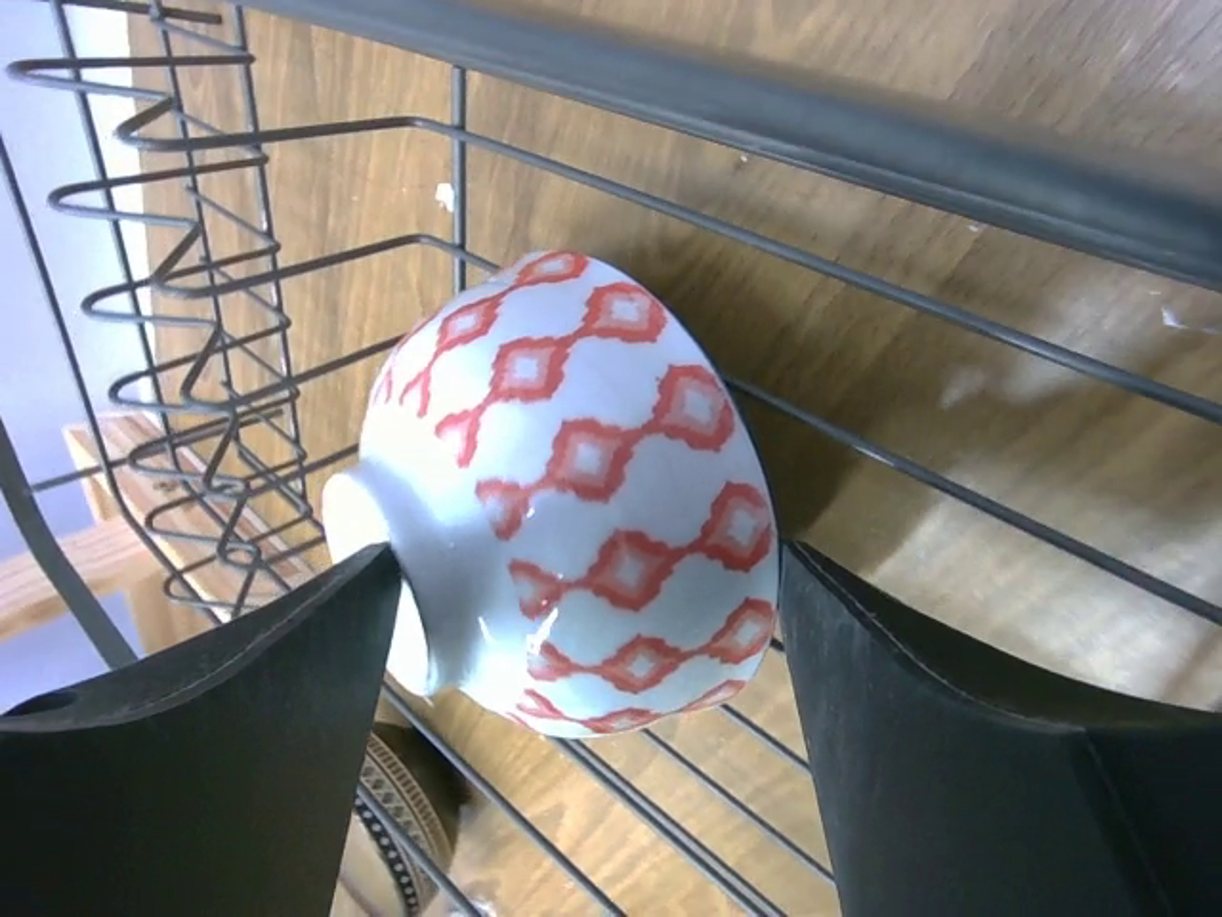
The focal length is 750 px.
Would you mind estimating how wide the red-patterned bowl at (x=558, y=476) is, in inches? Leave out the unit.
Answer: 2.7
